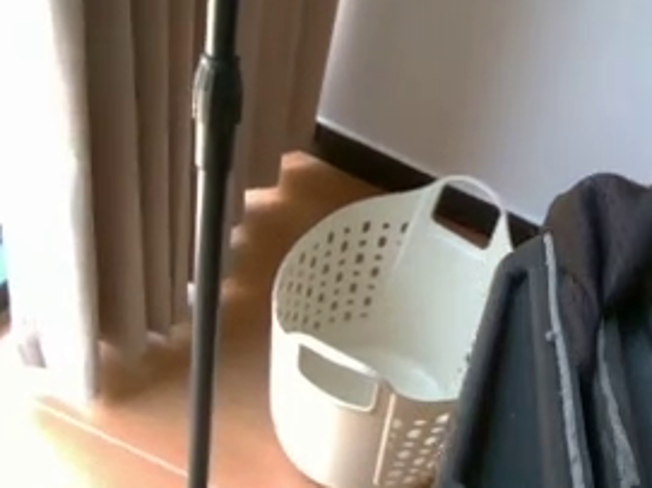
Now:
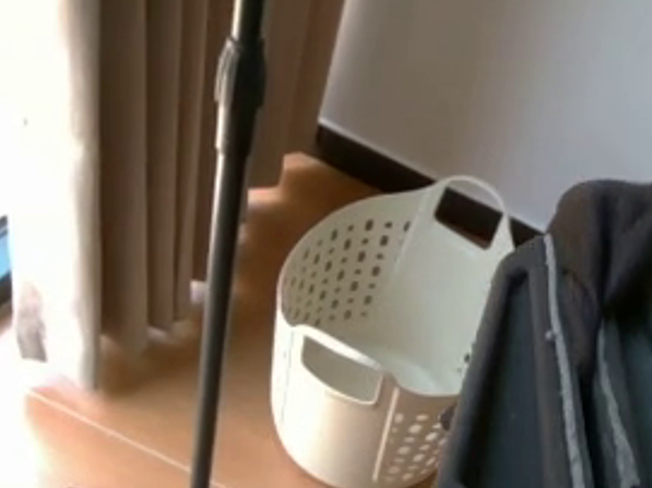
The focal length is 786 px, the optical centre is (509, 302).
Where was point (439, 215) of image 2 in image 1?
[437, 215]
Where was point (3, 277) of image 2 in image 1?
[1, 285]
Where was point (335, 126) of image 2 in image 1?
[334, 124]
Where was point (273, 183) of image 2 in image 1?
[271, 184]
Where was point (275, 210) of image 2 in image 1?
[274, 210]
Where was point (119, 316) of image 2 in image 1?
[117, 321]
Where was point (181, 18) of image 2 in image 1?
[168, 24]
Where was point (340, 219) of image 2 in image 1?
[336, 222]
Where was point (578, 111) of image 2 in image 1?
[577, 106]
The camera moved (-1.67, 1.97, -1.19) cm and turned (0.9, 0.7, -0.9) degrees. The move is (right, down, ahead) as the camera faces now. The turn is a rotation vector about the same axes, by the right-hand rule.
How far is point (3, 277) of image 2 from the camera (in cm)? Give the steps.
In image 1: (1, 285)
Lens distortion: too large to triangulate
Depth by eye ≈ 131.0 cm
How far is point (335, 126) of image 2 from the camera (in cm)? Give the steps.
In image 1: (334, 124)
Lens distortion: small
With the camera's turn undone = (334, 124) rotated by (-0.9, -0.7, 0.9) degrees = (327, 134)
Disparity in x = 327 - 335 = -8 px, too small to triangulate
Depth by eye ≈ 177.6 cm
